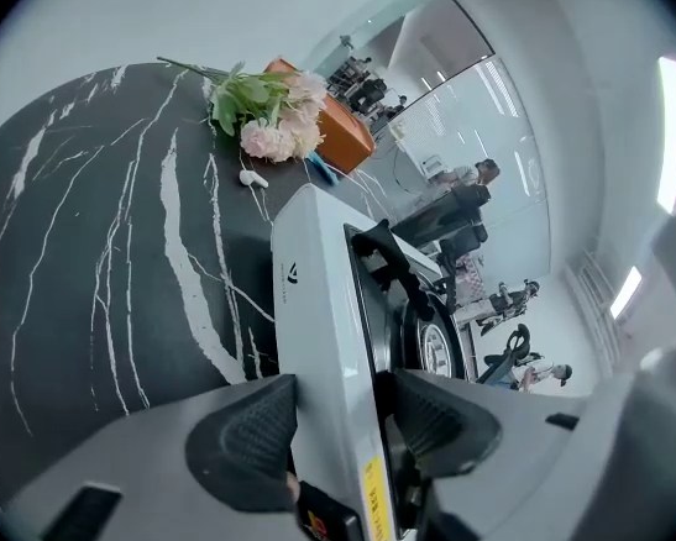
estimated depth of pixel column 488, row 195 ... 279 millimeters
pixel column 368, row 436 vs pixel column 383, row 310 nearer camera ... pixel column 368, row 436
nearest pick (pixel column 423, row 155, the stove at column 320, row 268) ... the stove at column 320, row 268
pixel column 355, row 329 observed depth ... 88 millimeters
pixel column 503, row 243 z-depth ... 2716 millimeters
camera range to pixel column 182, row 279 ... 110 millimeters
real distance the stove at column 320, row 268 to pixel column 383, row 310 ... 45 millimeters
